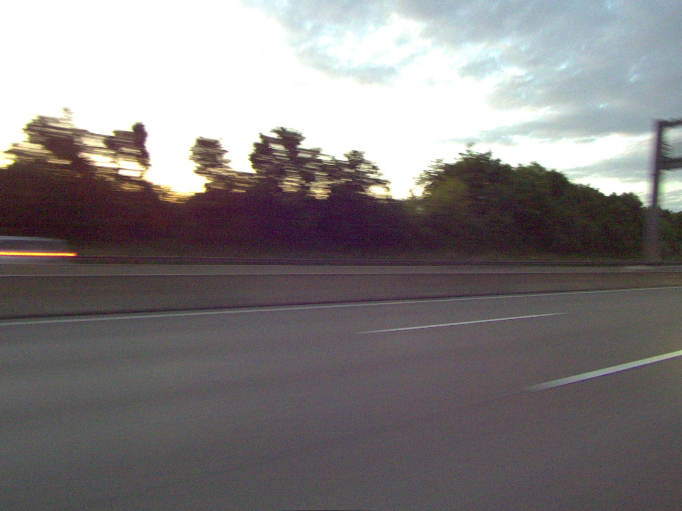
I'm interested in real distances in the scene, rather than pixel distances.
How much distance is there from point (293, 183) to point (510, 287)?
97.5 ft

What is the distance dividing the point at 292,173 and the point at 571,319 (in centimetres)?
3278

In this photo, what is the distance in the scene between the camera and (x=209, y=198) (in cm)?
3464

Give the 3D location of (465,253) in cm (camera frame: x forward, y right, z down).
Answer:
(5282, 1553, -25)

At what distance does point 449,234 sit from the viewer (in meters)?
55.4

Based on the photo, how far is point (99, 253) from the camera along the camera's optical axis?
737 inches

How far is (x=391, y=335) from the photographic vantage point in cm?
771

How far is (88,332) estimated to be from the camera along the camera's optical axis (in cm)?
712

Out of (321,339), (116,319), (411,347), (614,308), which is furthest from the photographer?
(614,308)

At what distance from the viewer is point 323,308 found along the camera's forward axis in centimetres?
1126

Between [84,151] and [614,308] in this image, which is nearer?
[614,308]

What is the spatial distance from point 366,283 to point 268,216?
88.8 feet

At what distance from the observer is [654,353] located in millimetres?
6845

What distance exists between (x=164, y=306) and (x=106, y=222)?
86.3ft

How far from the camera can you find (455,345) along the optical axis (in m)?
6.99

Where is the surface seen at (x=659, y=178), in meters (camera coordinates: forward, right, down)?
(28.65, 21.22, -4.93)

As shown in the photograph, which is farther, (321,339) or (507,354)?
(321,339)

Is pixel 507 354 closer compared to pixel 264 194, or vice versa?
pixel 507 354

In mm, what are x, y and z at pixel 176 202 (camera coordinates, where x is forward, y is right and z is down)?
(37510, -14891, -4623)

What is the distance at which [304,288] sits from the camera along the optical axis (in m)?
12.0

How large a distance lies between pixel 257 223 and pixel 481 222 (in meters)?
33.8

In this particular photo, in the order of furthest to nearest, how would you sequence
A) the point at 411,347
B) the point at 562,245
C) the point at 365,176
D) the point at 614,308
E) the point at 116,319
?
the point at 562,245
the point at 365,176
the point at 614,308
the point at 116,319
the point at 411,347

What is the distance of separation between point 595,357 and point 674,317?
6.46m
